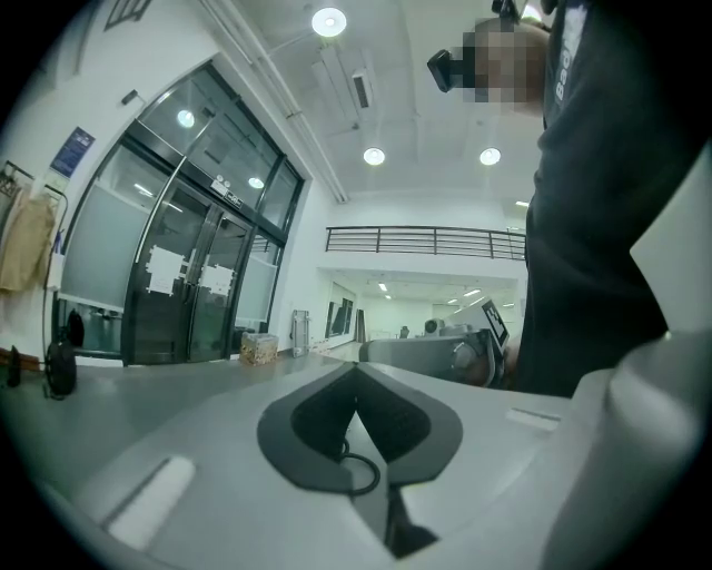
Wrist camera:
| point (319, 170) distance from lens | 12.0 feet |
| viewer distance to point (211, 228) | 6.1 feet |
| proximity winner point (327, 332) vs point (457, 157) | Point (457, 157) |
| point (296, 135) depth (from camera) | 8.9 feet |
| estimated depth of point (299, 352) | 11.3 feet |
| camera depth of point (353, 149) | 10.9 feet |
